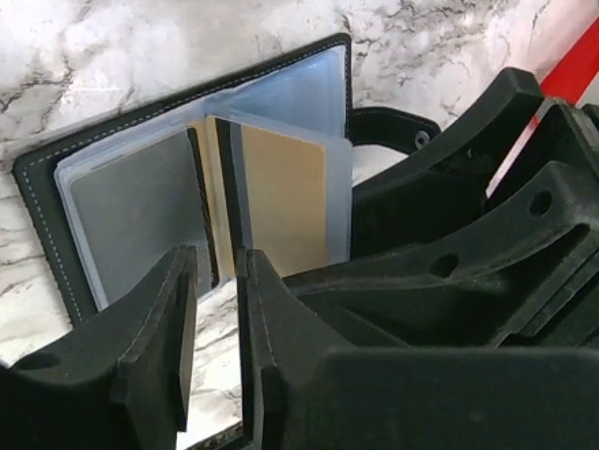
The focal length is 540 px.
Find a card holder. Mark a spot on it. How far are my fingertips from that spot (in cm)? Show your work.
Where the fingertips would meet: at (217, 259), depth ≈ 14.9 cm
Card holder: at (232, 164), depth ≈ 21.5 cm
Ahead = object depth - fingertip depth = 21.5 - 14.9 = 6.6 cm
Right of the fingertips ≈ 0.3 cm
Down from the fingertips ≈ -3.0 cm
Total distance = √(ahead² + right² + down²) = √(6.6² + 0.3² + (-3.0)²) = 7.3 cm
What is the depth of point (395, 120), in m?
0.257
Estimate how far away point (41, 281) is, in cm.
20.4
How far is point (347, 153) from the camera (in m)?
0.182
